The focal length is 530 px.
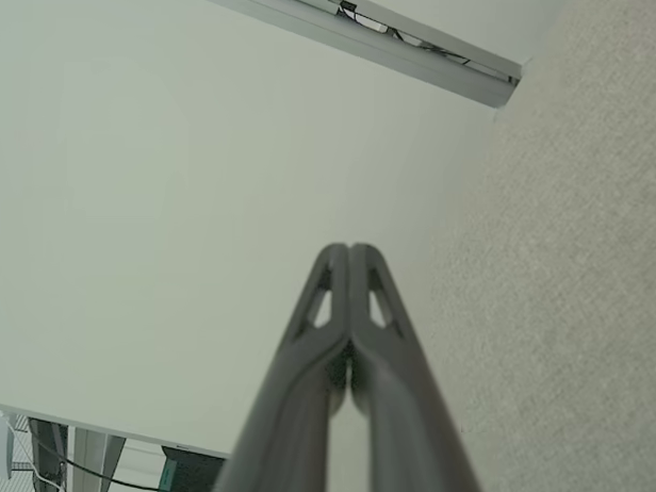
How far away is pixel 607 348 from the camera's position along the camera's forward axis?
0.207 m

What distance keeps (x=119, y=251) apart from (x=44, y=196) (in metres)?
0.143

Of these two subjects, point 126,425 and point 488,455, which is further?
point 126,425

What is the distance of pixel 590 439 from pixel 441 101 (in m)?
0.567

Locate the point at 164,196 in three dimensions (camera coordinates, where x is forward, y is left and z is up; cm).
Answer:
(82.2, 25.1, 7.8)

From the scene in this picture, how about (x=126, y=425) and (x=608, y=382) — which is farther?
(x=126, y=425)

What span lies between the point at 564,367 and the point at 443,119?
0.540 m

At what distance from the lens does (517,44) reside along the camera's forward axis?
0.644 m

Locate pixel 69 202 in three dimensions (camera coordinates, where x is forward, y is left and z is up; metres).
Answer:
(0.840, 0.403, 0.069)

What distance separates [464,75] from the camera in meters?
0.678

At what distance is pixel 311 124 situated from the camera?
0.729m

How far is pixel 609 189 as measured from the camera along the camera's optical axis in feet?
0.762

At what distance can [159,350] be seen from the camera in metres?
1.058

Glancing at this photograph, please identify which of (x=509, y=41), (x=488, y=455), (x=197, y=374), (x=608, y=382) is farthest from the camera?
(x=197, y=374)

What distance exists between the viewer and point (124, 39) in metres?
0.671

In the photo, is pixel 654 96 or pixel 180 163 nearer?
pixel 654 96

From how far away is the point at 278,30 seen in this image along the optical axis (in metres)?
0.652

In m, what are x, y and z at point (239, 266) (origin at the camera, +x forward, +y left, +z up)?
(0.906, 0.150, -0.034)

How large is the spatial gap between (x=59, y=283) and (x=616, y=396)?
95.7 centimetres

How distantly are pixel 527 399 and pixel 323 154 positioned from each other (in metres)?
0.562

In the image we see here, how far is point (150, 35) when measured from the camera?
666 millimetres

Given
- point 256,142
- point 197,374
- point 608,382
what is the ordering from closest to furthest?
point 608,382 → point 256,142 → point 197,374

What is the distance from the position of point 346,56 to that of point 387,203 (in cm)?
23.6
